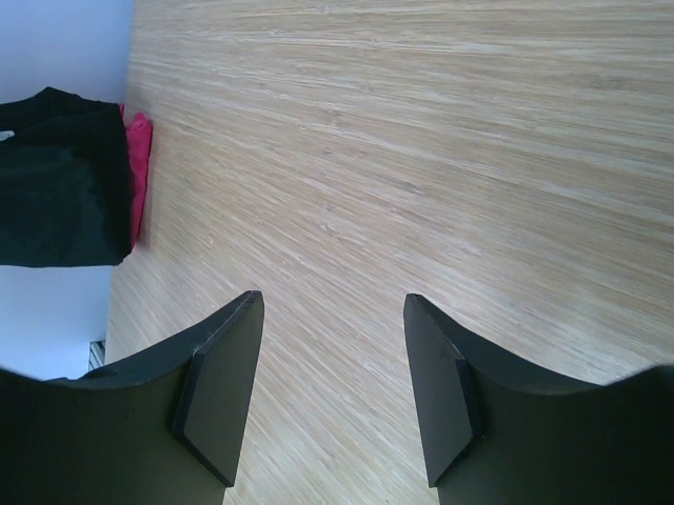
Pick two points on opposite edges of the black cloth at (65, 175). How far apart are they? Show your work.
Physical size ≈ 23.0 cm
Opposite edges: (65, 93), (65, 265)
Size in pixels = 265 − 93 = 172 px
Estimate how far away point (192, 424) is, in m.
0.079
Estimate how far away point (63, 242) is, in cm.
55.1
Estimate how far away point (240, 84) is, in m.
0.402
